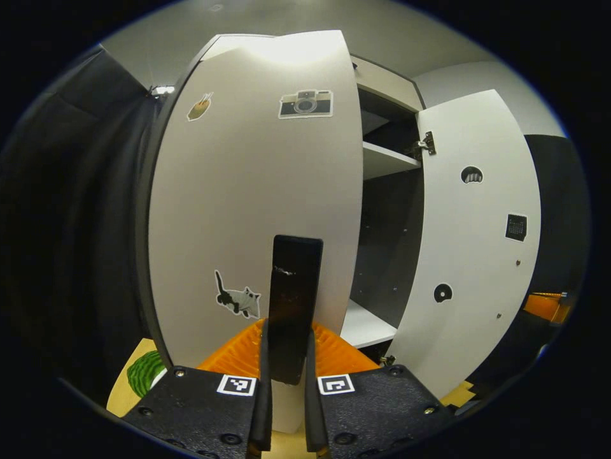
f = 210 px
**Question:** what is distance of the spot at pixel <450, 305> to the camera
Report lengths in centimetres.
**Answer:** About 27.7 cm

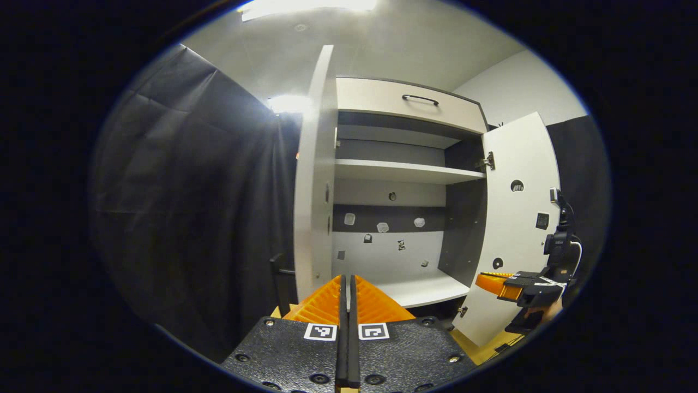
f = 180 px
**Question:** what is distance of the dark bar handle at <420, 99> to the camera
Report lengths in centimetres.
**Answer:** About 38.9 cm

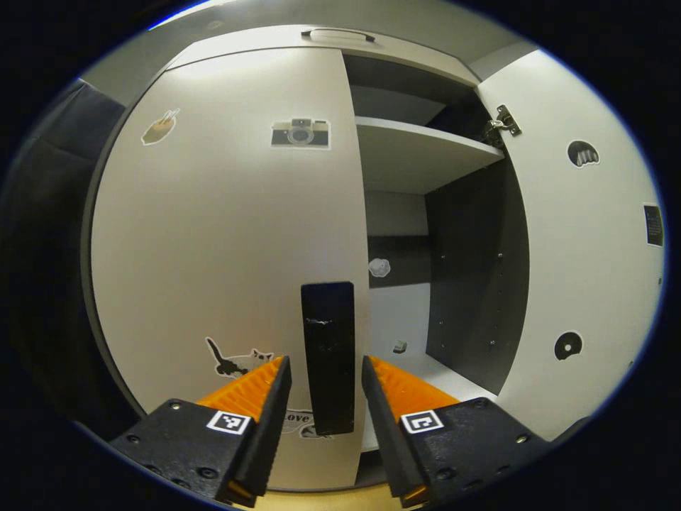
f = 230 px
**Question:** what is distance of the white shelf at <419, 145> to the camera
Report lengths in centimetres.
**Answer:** About 24.4 cm

